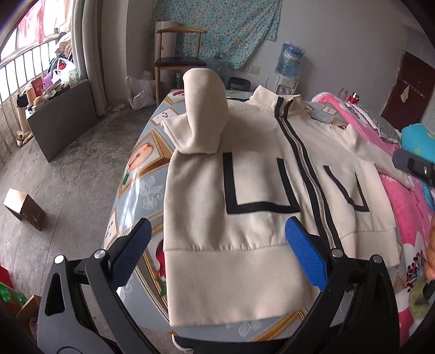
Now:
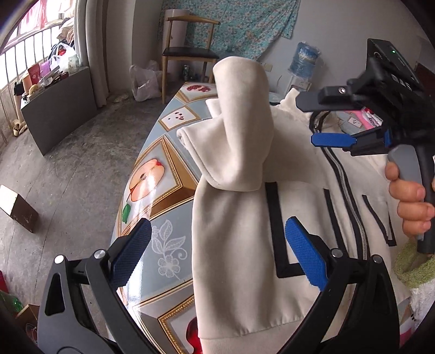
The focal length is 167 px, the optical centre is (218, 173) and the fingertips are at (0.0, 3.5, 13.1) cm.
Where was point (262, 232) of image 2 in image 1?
[217, 182]
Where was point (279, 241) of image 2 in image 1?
[229, 188]
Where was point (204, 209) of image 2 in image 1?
[175, 167]
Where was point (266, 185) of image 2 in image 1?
[223, 154]
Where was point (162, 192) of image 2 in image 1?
[150, 161]
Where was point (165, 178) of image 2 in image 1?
[152, 153]
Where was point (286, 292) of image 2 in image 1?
[234, 226]
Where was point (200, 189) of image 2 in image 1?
[174, 155]
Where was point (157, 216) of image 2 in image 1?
[146, 174]
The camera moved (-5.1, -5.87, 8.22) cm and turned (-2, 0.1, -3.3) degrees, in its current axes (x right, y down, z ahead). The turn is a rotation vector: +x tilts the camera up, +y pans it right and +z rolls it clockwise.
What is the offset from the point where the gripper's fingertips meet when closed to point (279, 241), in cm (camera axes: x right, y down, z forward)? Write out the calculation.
Match in image 1: (229, 188)
Lens distortion: too large to triangulate
Depth ~ 16.2 cm
Right of the camera ~ 6.6 cm
Down from the camera ~ 7.3 cm
From the fingertips = (right, down, depth) - fingertips = (6.6, 7.3, 16.2) - (0.0, 3.5, 13.1) = (6.6, 3.8, 3.1) cm
Between the fingers? no
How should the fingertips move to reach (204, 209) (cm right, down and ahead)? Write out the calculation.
Match in image 1: (175, 167)
Lens distortion: small
With the camera's turn undone = (175, 167) rotated by (2, -0.1, 3.3) degrees = (175, 159)
Parallax in y = 159 - 209 = -50 px
Pixels from centre = 159 - 173 = -14 px
Depth = (focal length * move down - pixels from centre * move ahead) / parallax = (167 * (-5.87) - (-14) * 8.22) / (-50) = (-980.29 - (-115.08)) / (-50) = -865.21 / (-50) = 17.3 cm
Right of the camera = (x - centre x) * depth / focal length = (204 - 218) * 17.3 / 167 = -1.5 cm
Down from the camera = (y - centre y) * depth / focal length = (209 - 173) * 17.3 / 167 = 3.7 cm
From the fingertips = (right, down, depth) - fingertips = (-1.5, 3.7, 17.3) - (0.0, 3.5, 13.1) = (-1.5, 0.2, 4.2) cm
Between the fingers? no
